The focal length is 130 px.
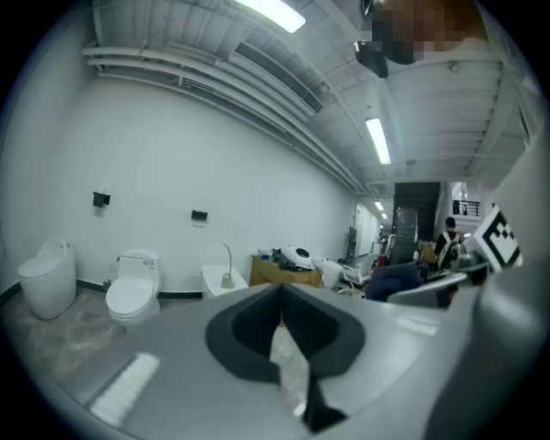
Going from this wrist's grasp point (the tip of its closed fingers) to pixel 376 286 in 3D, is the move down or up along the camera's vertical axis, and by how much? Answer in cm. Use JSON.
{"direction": "down", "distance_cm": 3.6}

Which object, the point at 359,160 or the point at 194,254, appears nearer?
the point at 194,254

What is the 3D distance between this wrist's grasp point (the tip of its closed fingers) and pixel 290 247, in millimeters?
1583

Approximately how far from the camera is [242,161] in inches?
67.70

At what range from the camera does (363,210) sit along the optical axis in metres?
4.82

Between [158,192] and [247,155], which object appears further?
[247,155]

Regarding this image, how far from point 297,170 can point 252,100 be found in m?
1.43

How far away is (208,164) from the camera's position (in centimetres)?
144.3

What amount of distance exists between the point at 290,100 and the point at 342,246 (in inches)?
158.09

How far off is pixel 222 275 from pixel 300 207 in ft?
5.97

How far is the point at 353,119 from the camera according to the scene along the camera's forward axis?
143.7cm

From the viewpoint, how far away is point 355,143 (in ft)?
7.21

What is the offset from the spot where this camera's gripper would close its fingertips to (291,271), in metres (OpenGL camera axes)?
(0.149, -0.520, -1.277)

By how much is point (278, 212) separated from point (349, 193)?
312.4 centimetres

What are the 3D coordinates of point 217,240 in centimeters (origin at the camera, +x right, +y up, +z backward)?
(-78.5, -26.3, -159.3)

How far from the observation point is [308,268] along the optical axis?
1.46 metres

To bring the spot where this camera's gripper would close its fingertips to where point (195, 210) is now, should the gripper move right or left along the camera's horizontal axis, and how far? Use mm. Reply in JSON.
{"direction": "left", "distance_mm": 961}

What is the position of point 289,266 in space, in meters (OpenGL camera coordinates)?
(0.136, -0.557, -1.483)

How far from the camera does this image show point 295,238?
2.47 m

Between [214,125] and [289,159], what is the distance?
4.494 feet

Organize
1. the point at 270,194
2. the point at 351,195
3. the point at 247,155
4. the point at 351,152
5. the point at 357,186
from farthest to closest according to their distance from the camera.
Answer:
the point at 351,195 → the point at 357,186 → the point at 351,152 → the point at 270,194 → the point at 247,155

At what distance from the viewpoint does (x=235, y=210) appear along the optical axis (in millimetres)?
1719

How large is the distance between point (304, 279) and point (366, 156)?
3.01 m

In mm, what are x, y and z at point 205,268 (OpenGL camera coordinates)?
(-826, -557, -1322)

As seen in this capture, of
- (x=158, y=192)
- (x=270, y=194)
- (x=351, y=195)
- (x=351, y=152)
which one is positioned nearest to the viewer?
(x=158, y=192)

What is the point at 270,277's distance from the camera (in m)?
1.50

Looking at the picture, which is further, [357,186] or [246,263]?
[357,186]
